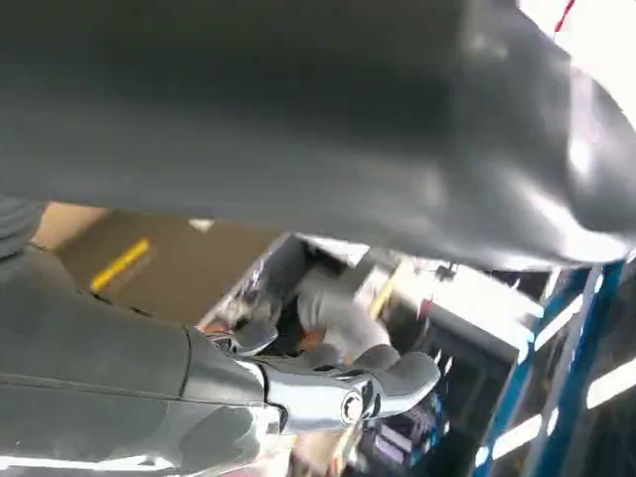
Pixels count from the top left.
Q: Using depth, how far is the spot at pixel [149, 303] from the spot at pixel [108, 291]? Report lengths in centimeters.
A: Best guess: 5.5 cm.
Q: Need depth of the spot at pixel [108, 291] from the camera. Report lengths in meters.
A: The spot at pixel [108, 291] sits about 0.441 m away.
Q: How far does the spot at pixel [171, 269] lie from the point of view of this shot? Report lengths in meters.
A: Approximately 0.449 m.
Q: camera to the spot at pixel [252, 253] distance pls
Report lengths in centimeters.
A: About 44.2 cm.
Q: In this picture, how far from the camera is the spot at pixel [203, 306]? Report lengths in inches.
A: About 15.8 in.
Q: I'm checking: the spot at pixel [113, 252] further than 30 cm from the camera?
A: yes
